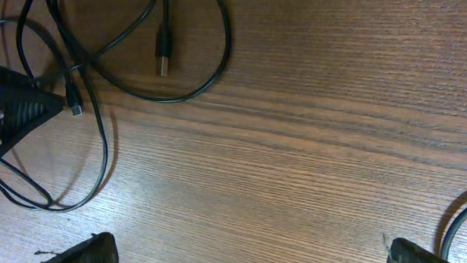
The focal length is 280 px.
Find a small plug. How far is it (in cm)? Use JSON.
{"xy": [163, 48], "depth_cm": 20.0}
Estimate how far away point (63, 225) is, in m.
0.267
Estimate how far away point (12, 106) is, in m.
0.204
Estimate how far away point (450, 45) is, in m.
0.150
